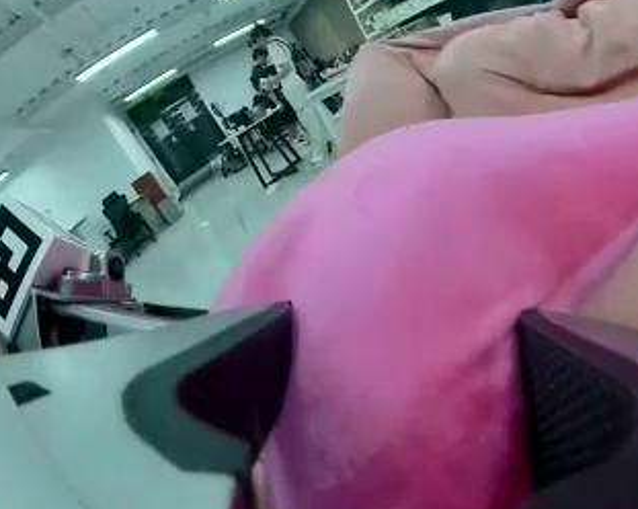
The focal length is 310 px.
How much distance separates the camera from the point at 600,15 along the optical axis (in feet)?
0.439

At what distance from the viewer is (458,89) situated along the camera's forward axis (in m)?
0.269

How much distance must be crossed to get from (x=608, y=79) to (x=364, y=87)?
0.287 metres

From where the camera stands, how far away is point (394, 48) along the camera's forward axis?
33.5 cm

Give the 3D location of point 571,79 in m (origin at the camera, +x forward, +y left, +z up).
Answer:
(0.174, -0.210, 0.140)

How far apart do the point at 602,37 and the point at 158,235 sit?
6231mm

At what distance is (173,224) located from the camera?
5.538 m

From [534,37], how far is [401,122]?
18.0 centimetres

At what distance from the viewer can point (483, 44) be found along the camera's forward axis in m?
0.230

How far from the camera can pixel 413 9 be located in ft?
9.060

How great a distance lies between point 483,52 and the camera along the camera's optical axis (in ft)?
0.758

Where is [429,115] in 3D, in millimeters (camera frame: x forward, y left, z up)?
(321, -126, 160)

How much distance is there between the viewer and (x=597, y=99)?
0.166m

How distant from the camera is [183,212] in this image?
5763mm

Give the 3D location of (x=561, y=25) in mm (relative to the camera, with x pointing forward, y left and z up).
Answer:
(165, -207, 194)
